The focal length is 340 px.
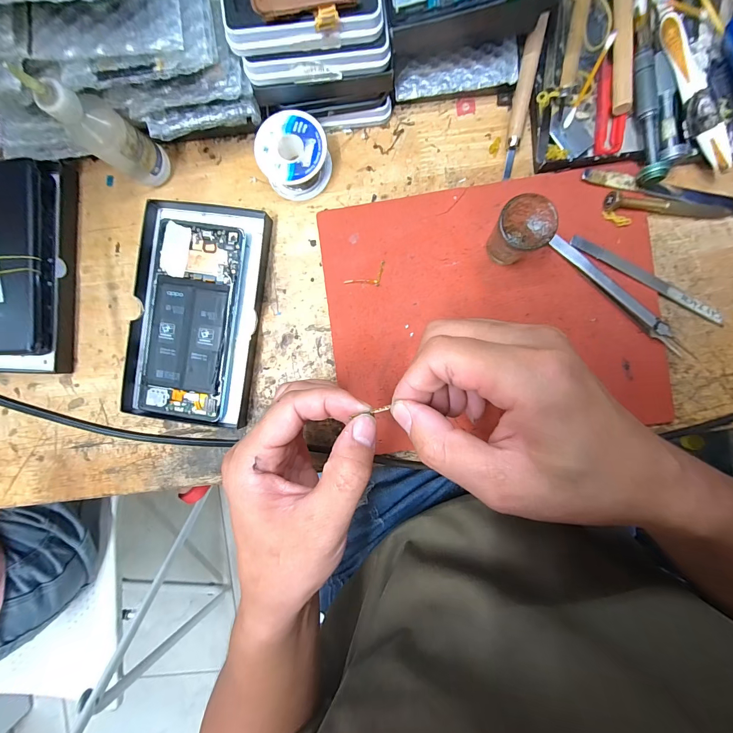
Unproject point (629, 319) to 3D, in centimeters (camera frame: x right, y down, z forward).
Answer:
(20.1, -3.6, 25.9)

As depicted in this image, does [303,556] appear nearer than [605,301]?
Yes

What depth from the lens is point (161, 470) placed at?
29.5 centimetres

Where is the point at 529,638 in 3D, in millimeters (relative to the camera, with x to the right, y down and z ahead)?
(117, 195, 243)

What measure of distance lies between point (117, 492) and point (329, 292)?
0.834ft

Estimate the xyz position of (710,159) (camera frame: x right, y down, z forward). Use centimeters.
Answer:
(24.4, -14.7, 24.0)

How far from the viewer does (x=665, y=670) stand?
195 millimetres

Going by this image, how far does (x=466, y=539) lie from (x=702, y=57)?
443 mm

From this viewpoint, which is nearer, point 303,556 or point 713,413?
point 303,556

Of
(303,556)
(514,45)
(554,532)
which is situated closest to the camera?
(303,556)

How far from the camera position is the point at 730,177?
0.260m

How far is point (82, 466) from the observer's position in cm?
29.7

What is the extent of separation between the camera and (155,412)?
0.283 m

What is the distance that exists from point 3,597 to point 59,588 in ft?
0.241

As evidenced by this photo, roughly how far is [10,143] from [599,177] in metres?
0.452

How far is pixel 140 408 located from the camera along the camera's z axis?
0.931ft

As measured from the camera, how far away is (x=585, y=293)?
262 millimetres

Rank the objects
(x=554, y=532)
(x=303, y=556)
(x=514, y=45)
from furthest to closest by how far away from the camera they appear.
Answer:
(x=554, y=532), (x=514, y=45), (x=303, y=556)

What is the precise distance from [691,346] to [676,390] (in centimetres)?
3.6

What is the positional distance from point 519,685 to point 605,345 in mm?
242

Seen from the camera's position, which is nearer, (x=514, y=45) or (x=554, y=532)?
(x=514, y=45)

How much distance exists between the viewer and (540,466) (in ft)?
0.463

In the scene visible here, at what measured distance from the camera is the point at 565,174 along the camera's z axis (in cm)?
26.3
